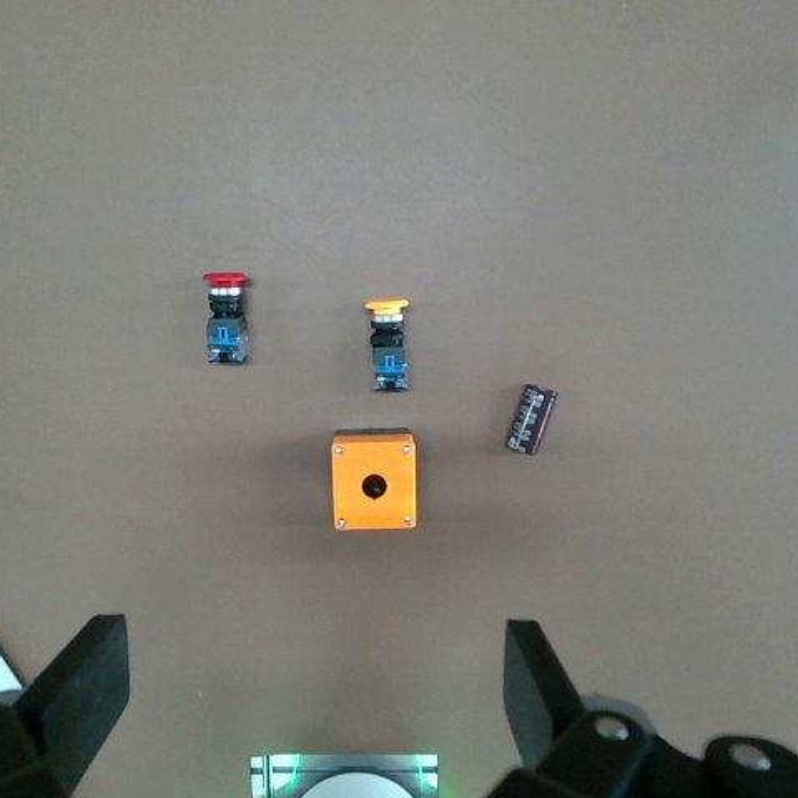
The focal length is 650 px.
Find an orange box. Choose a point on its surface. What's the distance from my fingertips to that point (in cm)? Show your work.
Where the fingertips would meet: pixel (322, 635), depth ≈ 16.4 cm
Orange box: pixel (373, 461), depth ≈ 55.3 cm
Ahead = object depth - fingertip depth = 55.3 - 16.4 = 38.9 cm
Right of the fingertips ≈ 1.8 cm
Down from the fingertips ≈ -0.9 cm
Distance = √(ahead² + right² + down²) = √(38.9² + 1.8² + (-0.9)²) = 39.0 cm
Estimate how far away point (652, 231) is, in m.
0.579
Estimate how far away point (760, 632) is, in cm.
64.4
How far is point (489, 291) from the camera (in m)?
0.589
